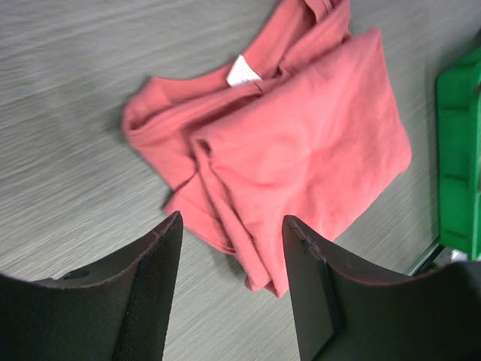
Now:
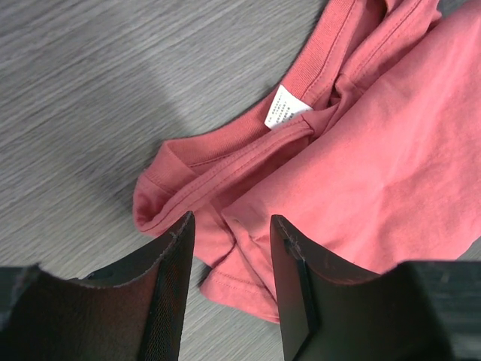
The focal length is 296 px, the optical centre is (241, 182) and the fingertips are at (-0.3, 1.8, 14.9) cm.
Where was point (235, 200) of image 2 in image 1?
[201, 128]
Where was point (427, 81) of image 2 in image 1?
[340, 72]
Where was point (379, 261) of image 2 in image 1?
[305, 209]
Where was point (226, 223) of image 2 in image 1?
[192, 149]
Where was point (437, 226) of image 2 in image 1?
[347, 185]
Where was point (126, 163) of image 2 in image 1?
[121, 88]
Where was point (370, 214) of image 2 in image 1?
[300, 171]
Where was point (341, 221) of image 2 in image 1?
[278, 169]
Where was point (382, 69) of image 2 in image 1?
[311, 61]
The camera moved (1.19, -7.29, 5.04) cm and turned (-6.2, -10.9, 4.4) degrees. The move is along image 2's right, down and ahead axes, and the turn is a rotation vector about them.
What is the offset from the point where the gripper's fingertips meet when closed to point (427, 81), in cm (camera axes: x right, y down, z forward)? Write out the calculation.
Same point in image 1: (340, 72)
Lens distortion: small
Without the rotation = (340, 72) rotated by (6.2, 10.9, -4.4) degrees = (403, 11)
Disparity in y = 11 - 81 = -70 px
Pixels from centre = 11 - 182 = -171 px
Depth = (focal length * move down - pixels from centre * move ahead) / disparity = (296 * (-7.29) - (-171) * 5.04) / (-70) = (-2157.84 - (-861.84)) / (-70) = -1296 / (-70) = 18.5 cm
Right of the camera ≈ 11.8 cm
Down from the camera ≈ -6.4 cm
From the fingertips = (right, down, depth) - fingertips = (11.8, -6.4, 18.5) - (-0.3, 1.8, 14.9) = (12.1, -8.2, 3.6) cm
If I closed now, would that point be between the fingertips? no
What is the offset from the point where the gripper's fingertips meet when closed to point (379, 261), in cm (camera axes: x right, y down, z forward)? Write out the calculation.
Same point in image 1: (305, 209)
Lens distortion: small
Without the rotation = (305, 209) rotated by (6.2, 10.9, -4.4) degrees = (368, 170)
Disparity in y = 170 - 261 = -91 px
Pixels from centre = 170 - 182 = -12 px
Depth = (focal length * move down - pixels from centre * move ahead) / disparity = (296 * (-7.29) - (-12) * 5.04) / (-91) = (-2157.84 - (-60.48)) / (-91) = -2097.36 / (-91) = 23.0 cm
Right of the camera = (x - centre x) * depth / focal length = (379 - 241) * 23.0 / 296 = 10.7 cm
Down from the camera = (y - centre y) * depth / focal length = (261 - 182) * 23.0 / 296 = 6.1 cm
From the fingertips = (right, down, depth) - fingertips = (10.7, 6.1, 23.0) - (-0.3, 1.8, 14.9) = (11.0, 4.3, 8.1) cm
If I closed now, would that point be between the fingertips? no
